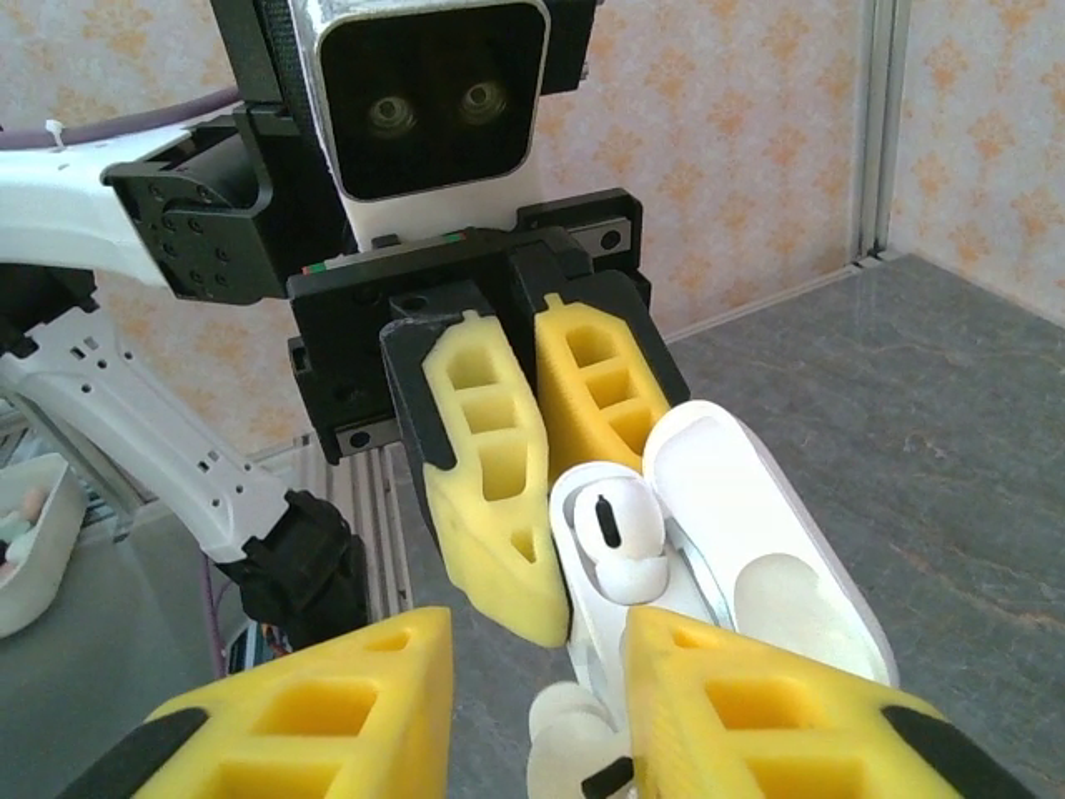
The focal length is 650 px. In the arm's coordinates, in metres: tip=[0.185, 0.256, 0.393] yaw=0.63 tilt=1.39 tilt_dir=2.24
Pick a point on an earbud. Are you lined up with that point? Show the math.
Earbud: at (619, 525)
Spot straight below the gripper: below the image
Error right in the image: about 0.013 m
Error up in the image: about 0.019 m
Image right, in the arm's axes = (cos(yaw), sin(yaw)) = (cos(0.63), sin(0.63)) = (0.808, 0.589)
Image up, in the arm's axes = (-sin(yaw), cos(yaw)) = (-0.589, 0.808)
Move = error right * image right + error up * image up = 0.013 * (0.808, 0.589) + 0.019 * (-0.589, 0.808) = (-0.001, 0.023) m
Target = tip + move = (0.185, 0.256) + (-0.001, 0.023) = (0.184, 0.279) m
Distance to move = sqrt((-0.001)^2 + 0.023^2) = 0.023 m
Lined up (within 0.02 m)? 0.023 >= 0.02, so no
